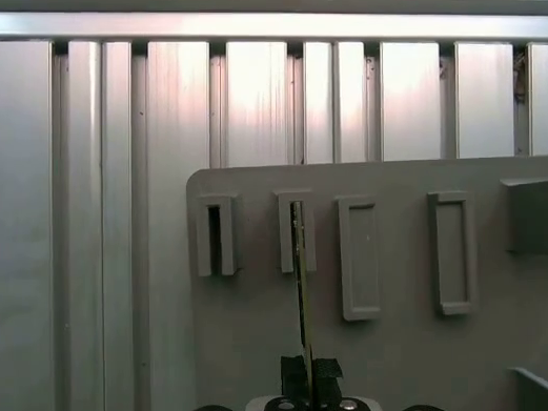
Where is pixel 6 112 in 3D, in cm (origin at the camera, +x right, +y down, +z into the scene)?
(-13.5, -4.7, 21.2)

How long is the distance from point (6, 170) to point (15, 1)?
86 mm

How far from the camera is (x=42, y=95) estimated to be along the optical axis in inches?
8.38

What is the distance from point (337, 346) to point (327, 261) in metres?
0.04

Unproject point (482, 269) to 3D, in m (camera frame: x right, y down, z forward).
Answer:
(0.105, 0.032, 0.206)

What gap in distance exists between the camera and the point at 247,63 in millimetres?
215

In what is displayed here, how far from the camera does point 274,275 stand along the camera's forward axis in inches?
8.04

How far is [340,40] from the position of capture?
0.711 feet

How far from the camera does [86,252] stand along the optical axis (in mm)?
211

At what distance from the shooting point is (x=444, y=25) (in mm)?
216

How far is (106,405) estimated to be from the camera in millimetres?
208

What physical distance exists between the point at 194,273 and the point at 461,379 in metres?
0.14

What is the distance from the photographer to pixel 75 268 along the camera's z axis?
0.21 metres

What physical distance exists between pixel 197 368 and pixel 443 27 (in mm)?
214
